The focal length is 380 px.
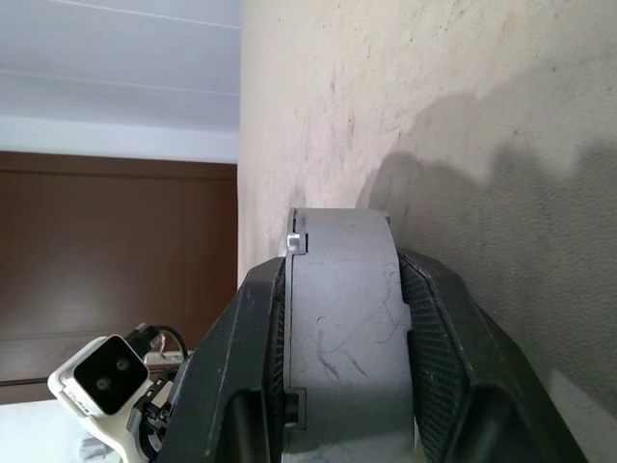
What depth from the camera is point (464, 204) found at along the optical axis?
91mm

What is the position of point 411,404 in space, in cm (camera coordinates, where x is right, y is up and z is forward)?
(2.0, -3.2, 7.1)

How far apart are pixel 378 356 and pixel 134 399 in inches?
8.40

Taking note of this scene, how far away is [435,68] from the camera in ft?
0.325

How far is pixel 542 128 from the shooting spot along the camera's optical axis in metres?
0.070

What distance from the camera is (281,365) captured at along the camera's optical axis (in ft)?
0.234

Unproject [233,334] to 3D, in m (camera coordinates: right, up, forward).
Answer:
(-0.012, -0.018, 0.065)

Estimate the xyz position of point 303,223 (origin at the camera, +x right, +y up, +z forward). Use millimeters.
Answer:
(0, 2, 97)

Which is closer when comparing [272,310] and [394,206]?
[272,310]

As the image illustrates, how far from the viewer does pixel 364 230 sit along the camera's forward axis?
0.306ft

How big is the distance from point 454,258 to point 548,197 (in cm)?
2.9

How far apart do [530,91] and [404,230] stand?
0.053 m

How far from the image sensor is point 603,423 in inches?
2.50

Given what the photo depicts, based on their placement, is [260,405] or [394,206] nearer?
[260,405]

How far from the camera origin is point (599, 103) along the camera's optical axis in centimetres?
6.0

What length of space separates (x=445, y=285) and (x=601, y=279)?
0.024 m

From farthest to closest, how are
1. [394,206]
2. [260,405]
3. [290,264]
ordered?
[394,206] > [290,264] > [260,405]

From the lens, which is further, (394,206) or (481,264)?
(394,206)

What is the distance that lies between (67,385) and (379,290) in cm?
20.9

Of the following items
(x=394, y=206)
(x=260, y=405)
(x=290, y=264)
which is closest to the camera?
(x=260, y=405)

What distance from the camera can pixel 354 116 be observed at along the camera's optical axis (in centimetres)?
15.6

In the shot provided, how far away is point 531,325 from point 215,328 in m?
0.062

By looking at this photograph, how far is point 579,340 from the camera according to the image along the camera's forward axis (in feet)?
0.217
